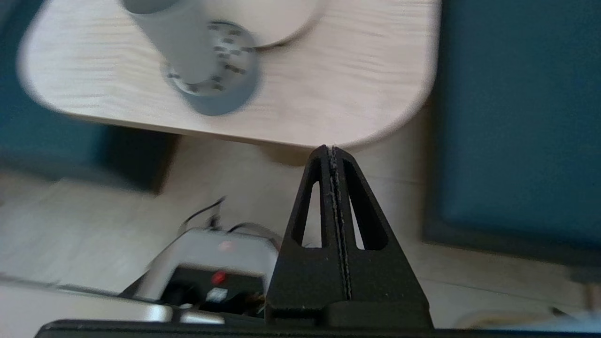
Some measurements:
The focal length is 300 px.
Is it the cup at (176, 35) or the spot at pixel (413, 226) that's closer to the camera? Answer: The cup at (176, 35).
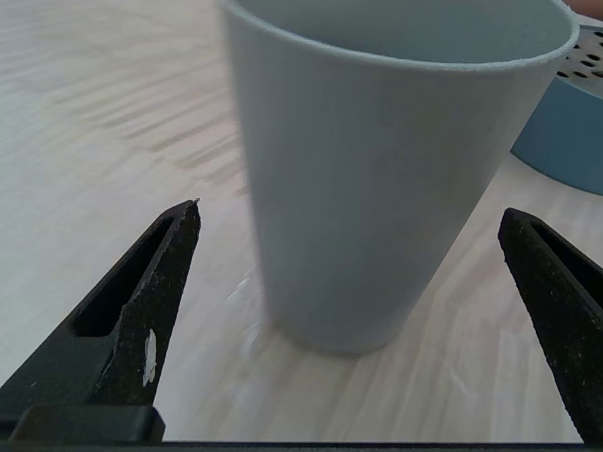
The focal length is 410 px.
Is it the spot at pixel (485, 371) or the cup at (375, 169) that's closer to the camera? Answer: The cup at (375, 169).
